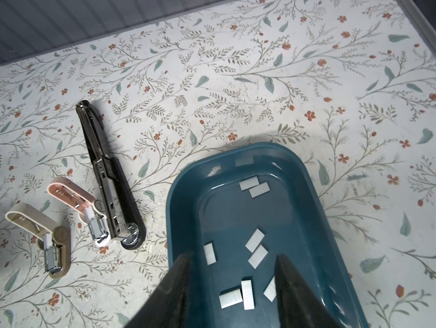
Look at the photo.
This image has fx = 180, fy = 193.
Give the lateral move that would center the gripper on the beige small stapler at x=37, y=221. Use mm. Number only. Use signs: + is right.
-273
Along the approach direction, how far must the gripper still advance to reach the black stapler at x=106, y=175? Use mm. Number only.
186
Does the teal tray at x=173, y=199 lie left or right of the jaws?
left
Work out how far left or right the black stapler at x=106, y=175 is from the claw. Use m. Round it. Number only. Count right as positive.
-0.20
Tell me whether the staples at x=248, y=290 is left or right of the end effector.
right
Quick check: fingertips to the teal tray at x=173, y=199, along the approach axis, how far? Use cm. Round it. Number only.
11
